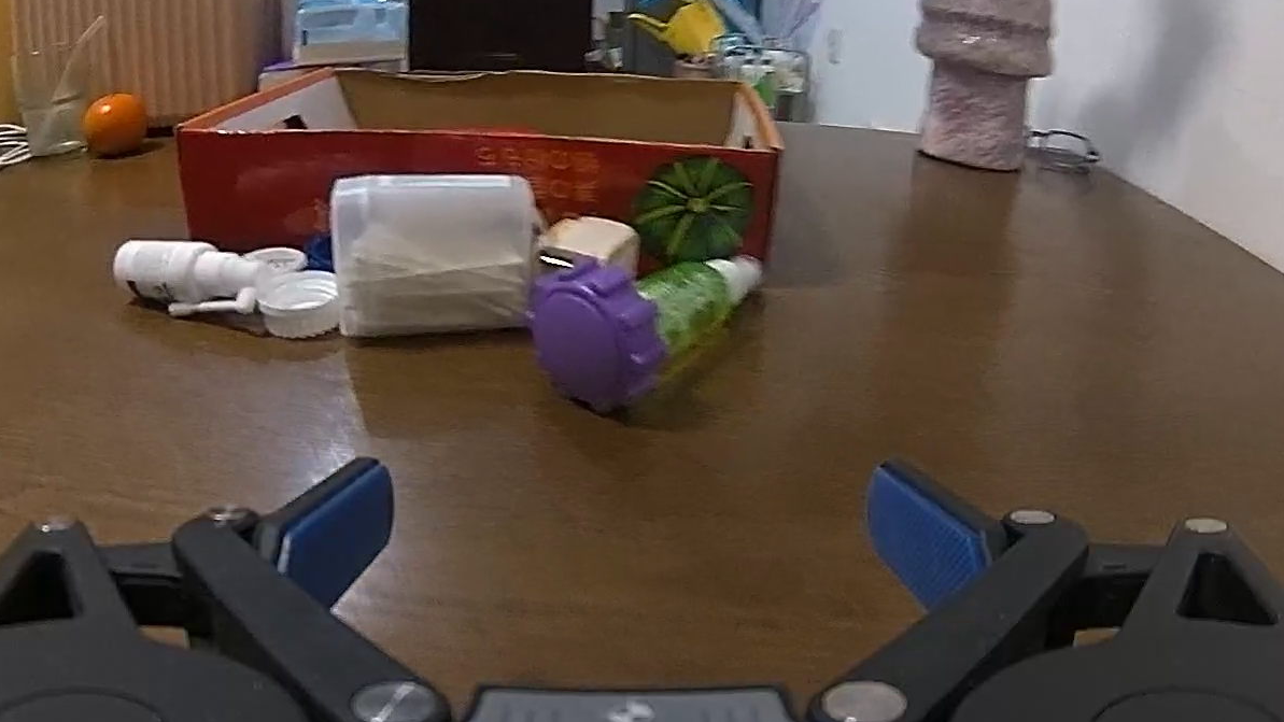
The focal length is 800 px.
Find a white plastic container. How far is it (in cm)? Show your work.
Pixel: (429, 254)
Edge pixels: (333, 257), (533, 248)
Size in the image = sqrt((533 - 333)**2 + (257 - 248)**2) = 200 px
Physical size ~ 8.2 cm
Distance from the camera = focal length * physical size / size in the image = 800 * 8.2 / 200 = 32.8 cm
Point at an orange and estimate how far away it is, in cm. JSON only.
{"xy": [113, 128], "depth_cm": 59.5}
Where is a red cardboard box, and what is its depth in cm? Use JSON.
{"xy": [681, 161], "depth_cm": 37.7}
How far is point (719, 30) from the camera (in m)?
2.66
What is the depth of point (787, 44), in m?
2.54
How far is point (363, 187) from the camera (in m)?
0.31
